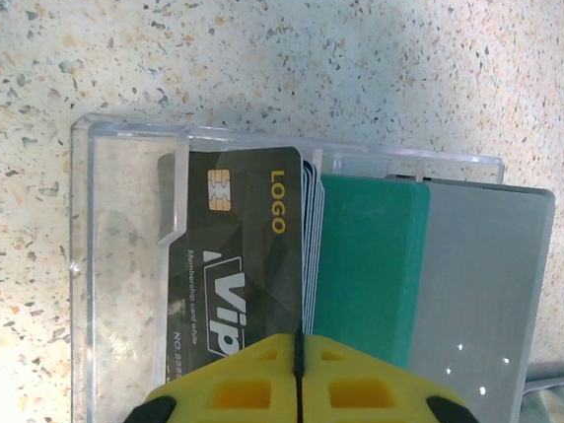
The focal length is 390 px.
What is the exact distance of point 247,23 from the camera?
0.14 meters

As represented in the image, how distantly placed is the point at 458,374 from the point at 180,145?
121 millimetres

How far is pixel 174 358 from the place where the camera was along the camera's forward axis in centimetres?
12.3

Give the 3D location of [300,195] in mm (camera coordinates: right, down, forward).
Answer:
(4, -4, 90)

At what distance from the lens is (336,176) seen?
0.385 feet

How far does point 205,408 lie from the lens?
61 mm

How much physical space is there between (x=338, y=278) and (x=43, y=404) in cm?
9.9

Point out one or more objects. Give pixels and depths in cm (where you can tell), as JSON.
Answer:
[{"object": "teal card", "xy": [371, 268], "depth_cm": 11.3}, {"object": "credit cards", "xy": [273, 257], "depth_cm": 9.6}, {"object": "clear plastic box", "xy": [115, 268]}, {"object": "pale grey card", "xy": [479, 287], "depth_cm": 12.3}]

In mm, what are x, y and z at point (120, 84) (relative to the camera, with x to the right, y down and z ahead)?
(-49, -38, 117)

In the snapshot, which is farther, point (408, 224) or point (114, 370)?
point (114, 370)

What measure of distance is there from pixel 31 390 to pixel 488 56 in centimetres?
25.7

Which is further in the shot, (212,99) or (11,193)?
(212,99)

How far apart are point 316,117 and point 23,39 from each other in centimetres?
9.9

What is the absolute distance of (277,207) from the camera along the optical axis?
94mm

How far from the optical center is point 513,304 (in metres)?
0.12

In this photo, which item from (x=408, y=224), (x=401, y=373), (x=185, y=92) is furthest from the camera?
(x=185, y=92)

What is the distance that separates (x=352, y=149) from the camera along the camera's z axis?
17.0 centimetres

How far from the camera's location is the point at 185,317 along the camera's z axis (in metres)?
0.12
